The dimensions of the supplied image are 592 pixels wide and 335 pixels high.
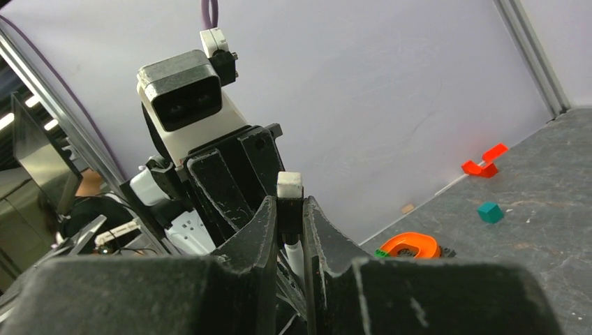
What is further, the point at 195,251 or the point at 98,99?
the point at 98,99

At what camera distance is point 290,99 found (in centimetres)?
73.5

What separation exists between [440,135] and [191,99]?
720 millimetres

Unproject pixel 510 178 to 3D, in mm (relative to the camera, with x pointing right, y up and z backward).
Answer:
(428, -19, -593)

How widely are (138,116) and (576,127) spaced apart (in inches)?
37.98

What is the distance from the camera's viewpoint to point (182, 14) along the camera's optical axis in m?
0.69

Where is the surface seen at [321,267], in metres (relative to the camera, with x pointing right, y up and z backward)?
(0.006, -0.022, -0.066)

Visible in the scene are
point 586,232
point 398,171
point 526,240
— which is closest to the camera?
point 586,232

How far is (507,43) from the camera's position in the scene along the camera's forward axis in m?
0.72

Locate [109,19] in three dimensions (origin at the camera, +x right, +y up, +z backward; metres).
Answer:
(-0.426, 0.343, -0.690)

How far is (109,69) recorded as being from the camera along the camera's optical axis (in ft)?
2.33

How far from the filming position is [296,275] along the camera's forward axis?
6.80 inches

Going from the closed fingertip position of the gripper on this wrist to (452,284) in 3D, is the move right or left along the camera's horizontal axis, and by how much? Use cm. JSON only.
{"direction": "right", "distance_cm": 1.9}

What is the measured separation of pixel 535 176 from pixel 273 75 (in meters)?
0.58

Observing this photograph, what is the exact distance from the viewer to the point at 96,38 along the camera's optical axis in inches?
27.48

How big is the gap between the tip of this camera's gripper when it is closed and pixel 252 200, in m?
0.06

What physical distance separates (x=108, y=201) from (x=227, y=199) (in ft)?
2.30

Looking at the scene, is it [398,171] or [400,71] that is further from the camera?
[398,171]

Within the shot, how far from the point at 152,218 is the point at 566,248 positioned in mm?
621

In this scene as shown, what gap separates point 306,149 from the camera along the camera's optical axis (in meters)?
0.76

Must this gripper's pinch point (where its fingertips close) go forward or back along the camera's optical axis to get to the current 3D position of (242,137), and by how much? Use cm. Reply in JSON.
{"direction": "forward", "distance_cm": 5.0}

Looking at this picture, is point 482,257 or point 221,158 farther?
point 482,257

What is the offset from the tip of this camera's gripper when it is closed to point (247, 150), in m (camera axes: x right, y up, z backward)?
(-0.029, 0.029, -0.049)

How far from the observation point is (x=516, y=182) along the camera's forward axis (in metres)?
0.57

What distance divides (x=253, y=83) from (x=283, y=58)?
0.309ft

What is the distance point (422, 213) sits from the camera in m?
0.68

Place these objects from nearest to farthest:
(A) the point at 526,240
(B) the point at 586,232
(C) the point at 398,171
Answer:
1. (B) the point at 586,232
2. (A) the point at 526,240
3. (C) the point at 398,171
